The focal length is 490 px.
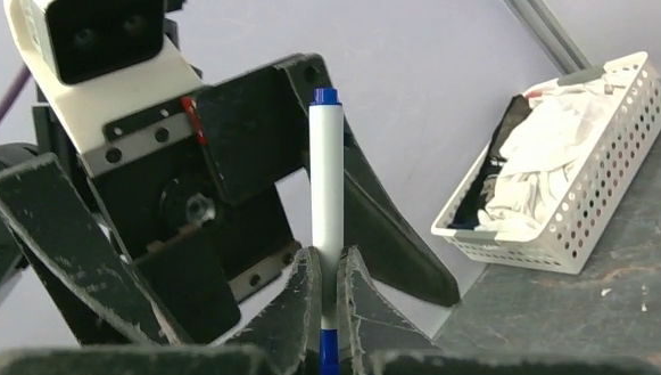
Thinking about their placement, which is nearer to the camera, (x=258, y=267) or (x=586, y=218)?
(x=258, y=267)

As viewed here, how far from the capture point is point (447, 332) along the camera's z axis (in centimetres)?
64.4

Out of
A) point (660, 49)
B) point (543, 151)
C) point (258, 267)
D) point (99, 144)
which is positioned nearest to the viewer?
point (99, 144)

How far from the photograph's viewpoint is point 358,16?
0.679 meters

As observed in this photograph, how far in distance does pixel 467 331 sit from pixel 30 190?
1.856 feet

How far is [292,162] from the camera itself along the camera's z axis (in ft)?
0.753

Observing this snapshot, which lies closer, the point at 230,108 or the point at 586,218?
the point at 230,108

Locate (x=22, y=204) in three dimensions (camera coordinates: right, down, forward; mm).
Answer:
(-95, 5, 153)

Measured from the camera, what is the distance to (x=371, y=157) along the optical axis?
0.700 meters

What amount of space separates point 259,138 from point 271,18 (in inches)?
18.43

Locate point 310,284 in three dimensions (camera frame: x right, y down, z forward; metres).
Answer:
(-0.005, 0.022, 0.111)

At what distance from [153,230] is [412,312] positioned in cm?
57.4

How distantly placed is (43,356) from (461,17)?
30.35 inches

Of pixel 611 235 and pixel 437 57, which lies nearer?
pixel 611 235

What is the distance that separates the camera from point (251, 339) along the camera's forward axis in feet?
0.267

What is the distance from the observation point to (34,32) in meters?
0.177

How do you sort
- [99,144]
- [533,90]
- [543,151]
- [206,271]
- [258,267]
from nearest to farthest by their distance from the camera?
[99,144], [206,271], [258,267], [543,151], [533,90]

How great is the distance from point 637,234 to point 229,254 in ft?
1.569

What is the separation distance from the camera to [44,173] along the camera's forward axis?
158 mm

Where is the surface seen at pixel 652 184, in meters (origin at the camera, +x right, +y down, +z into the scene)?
(0.368, -0.004, 0.552)

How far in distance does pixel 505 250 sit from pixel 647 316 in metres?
0.172

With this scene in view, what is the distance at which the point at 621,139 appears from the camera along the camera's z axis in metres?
0.566

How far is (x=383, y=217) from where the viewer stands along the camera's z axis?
0.653ft
